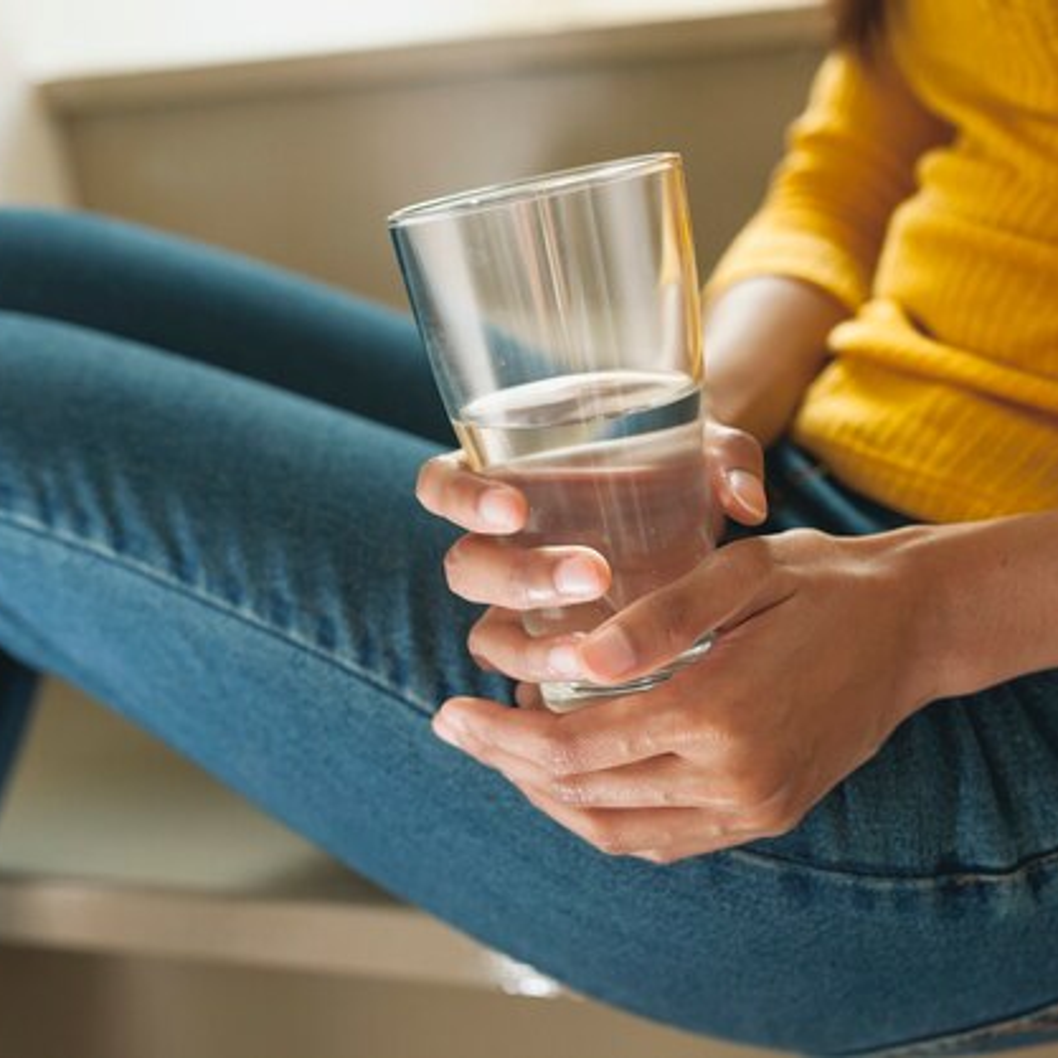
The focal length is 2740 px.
Prompt: what length is the clear glass of water at column 574, row 369
a) 13.5 centimeters
b) 25.2 centimeters
Response: a)

